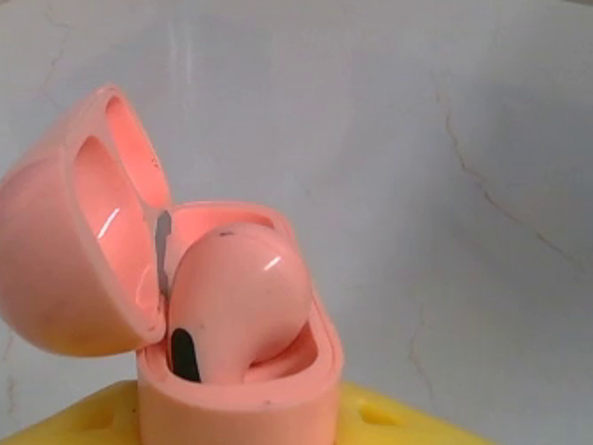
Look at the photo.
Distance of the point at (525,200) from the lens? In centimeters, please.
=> 38.3
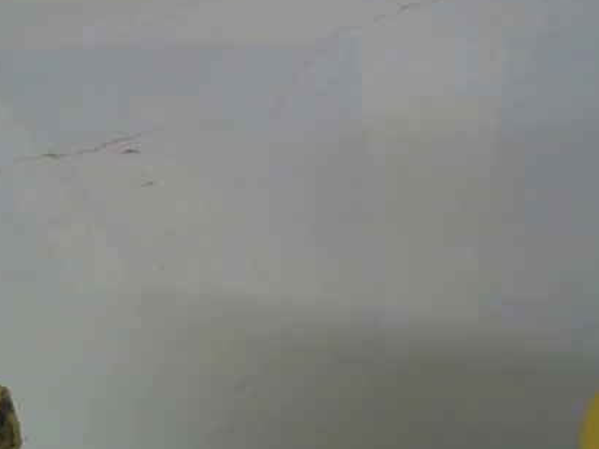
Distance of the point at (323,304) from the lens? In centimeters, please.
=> 19.1
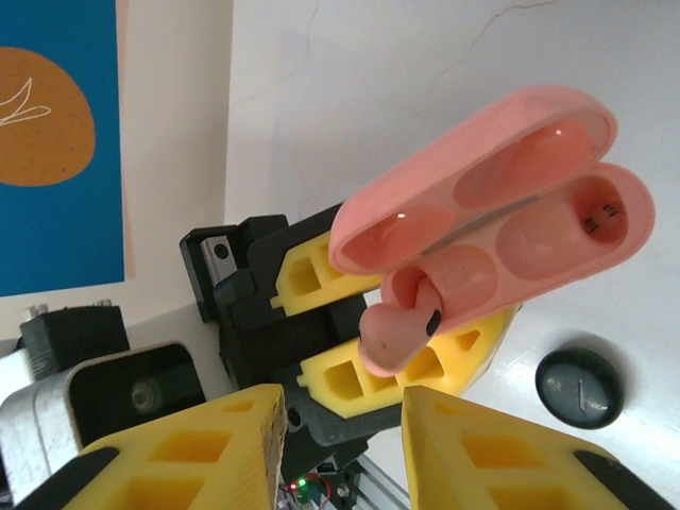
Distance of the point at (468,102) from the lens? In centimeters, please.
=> 30.6
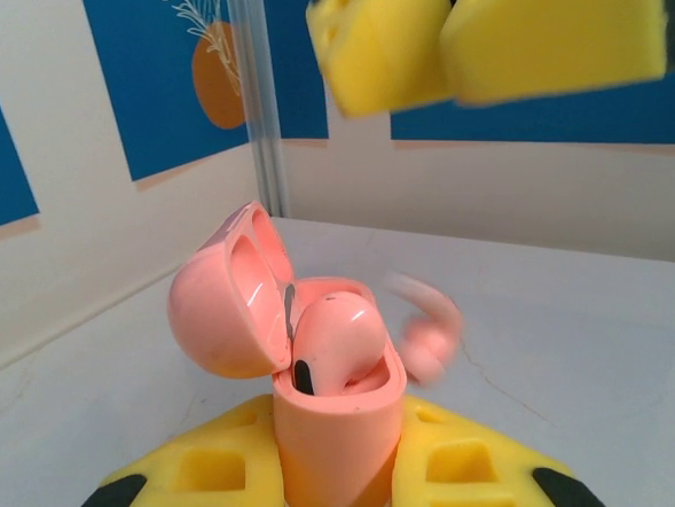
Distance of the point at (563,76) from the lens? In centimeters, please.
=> 8.2
